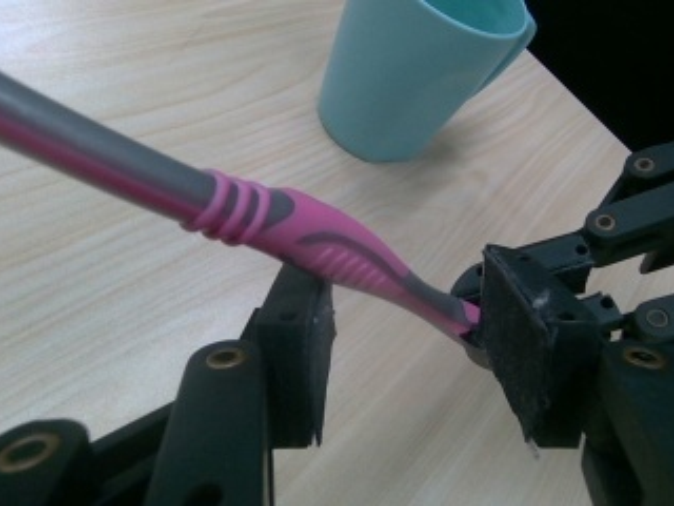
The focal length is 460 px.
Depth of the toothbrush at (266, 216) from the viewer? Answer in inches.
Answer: Approx. 2.5 in
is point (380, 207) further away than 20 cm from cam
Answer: Yes
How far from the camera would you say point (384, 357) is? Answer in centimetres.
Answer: Approx. 21.7 cm
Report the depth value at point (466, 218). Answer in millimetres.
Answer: Approx. 284 mm
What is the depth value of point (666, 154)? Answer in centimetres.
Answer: Approx. 12.7 cm
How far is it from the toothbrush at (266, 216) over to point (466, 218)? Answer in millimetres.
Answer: Approx. 239 mm
